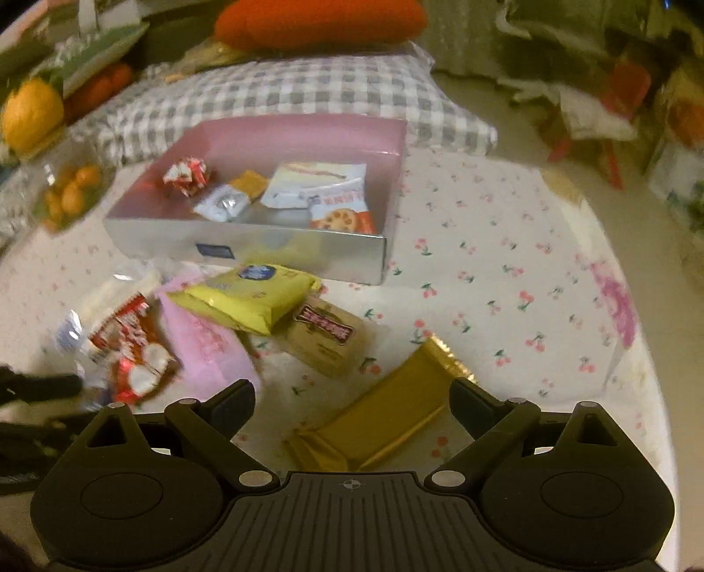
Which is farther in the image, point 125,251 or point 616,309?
point 125,251

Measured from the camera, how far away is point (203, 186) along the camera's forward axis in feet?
1.050

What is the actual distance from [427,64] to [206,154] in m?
0.562

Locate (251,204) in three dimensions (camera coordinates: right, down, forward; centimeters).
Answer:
(-9.6, -9.3, 29.1)

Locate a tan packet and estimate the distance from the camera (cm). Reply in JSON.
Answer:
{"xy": [327, 339], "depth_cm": 18.6}

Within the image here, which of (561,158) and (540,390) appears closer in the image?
(540,390)

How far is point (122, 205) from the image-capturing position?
0.250 meters

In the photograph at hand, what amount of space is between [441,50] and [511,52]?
42.0cm

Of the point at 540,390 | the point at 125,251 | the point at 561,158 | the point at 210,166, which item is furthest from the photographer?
the point at 561,158

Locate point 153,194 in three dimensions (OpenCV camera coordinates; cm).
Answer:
(-21.3, -11.6, 29.0)

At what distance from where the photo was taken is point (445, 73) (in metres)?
1.576

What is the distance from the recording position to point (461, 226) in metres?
0.272

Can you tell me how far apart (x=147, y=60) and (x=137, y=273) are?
0.797 meters

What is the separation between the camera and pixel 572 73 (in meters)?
1.234

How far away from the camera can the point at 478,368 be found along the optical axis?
194 millimetres

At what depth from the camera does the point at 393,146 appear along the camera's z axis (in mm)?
338

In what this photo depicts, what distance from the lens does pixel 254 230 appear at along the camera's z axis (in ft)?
0.692

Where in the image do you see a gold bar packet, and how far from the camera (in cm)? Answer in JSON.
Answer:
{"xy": [383, 423], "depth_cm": 17.4}

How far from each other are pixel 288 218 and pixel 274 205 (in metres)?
0.018
